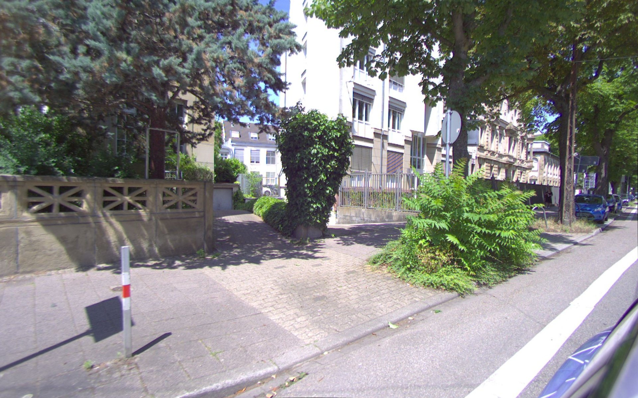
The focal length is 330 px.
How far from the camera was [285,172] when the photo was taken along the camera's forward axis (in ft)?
28.8

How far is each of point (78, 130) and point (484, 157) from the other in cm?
3577

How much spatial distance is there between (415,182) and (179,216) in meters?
22.1

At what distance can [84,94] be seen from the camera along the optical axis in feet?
16.1

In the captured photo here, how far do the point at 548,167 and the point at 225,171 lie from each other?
5429 centimetres

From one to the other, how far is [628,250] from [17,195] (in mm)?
13223

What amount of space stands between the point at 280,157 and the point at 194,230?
3022mm

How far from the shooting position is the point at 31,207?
15.7ft

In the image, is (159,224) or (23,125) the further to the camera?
(23,125)

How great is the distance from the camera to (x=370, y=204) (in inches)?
810

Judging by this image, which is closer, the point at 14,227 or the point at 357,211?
the point at 14,227

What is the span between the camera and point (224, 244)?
7.52 m

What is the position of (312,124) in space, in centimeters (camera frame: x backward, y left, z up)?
(-794, 4, 164)

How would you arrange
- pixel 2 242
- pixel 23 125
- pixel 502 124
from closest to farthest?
pixel 2 242 → pixel 23 125 → pixel 502 124

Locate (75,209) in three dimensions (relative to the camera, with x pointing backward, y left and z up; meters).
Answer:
(-5.16, 3.74, -0.22)

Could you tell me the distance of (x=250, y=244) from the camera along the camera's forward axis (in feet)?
24.5

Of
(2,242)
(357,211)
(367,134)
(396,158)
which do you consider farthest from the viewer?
(396,158)

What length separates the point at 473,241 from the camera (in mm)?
5691

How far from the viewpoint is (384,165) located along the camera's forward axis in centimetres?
2163

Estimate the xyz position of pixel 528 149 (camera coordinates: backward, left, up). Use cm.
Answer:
(-4816, -3122, 646)

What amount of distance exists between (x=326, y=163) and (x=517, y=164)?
44086 mm

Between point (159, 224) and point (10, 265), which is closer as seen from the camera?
point (10, 265)

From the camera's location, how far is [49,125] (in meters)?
6.55
